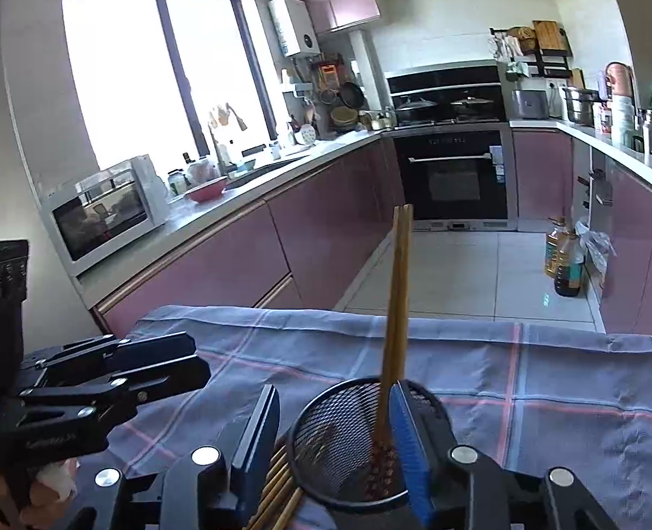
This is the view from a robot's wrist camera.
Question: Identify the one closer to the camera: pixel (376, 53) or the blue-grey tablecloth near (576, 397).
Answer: blue-grey tablecloth near (576, 397)

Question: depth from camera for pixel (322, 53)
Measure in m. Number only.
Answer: 2.5

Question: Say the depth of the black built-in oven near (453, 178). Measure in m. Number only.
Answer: 2.2

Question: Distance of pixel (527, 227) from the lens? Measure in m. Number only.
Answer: 2.1

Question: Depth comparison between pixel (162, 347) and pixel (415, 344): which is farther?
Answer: pixel (415, 344)

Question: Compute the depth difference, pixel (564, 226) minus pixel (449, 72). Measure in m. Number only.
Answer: -0.7

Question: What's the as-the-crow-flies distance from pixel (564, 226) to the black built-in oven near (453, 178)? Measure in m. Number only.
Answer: 0.9

